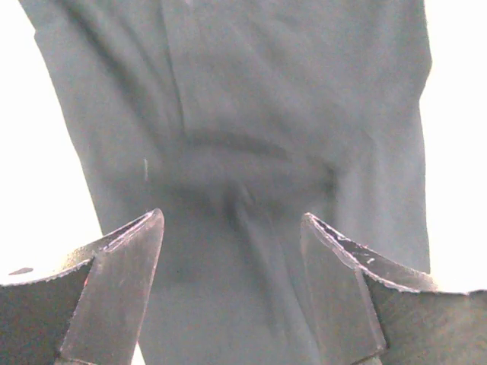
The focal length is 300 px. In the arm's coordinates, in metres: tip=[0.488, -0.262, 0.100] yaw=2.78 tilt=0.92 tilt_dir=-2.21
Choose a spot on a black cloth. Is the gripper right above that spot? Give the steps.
Black cloth: at (237, 115)
Going straight down, the gripper lands at: (200, 206)
Gap right in the picture ≈ 0.027 m
Gap up in the picture ≈ 0.068 m
Picture right, in the arm's axes = (cos(yaw), sin(yaw)) = (cos(2.78), sin(2.78)) = (-0.935, 0.354)
Picture up, in the arm's axes = (-sin(yaw), cos(yaw)) = (-0.354, -0.935)
Move = gap right × picture right + gap up × picture up = 0.027 × (-0.935, 0.354) + 0.068 × (-0.354, -0.935) = (-0.049, -0.054) m
New position = tip + move = (0.488, -0.262) + (-0.049, -0.054) = (0.439, -0.316) m
Length of the move = √((-0.049)² + (-0.054)²) = 0.073 m
Lined up (within 0.02 m)? 0.073 ≥ 0.02, so no
